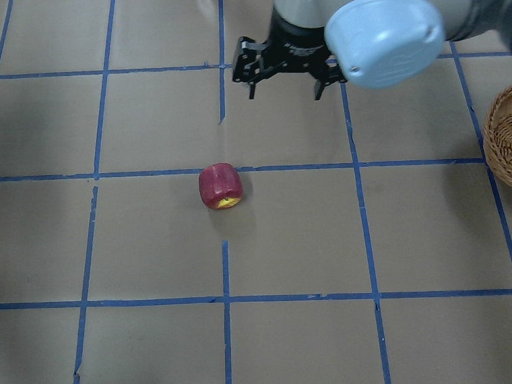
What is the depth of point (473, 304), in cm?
76.5
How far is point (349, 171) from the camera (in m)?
0.86
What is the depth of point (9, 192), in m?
0.89
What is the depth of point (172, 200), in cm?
86.4
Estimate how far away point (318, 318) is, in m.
0.77
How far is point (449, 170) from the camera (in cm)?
86.2
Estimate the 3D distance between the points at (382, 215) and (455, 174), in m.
0.16
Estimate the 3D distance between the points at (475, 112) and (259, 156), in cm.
42.5
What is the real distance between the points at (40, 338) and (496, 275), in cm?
76.1
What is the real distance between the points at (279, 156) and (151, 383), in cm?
45.2
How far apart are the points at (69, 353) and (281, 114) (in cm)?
57.4
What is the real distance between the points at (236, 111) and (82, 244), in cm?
38.8
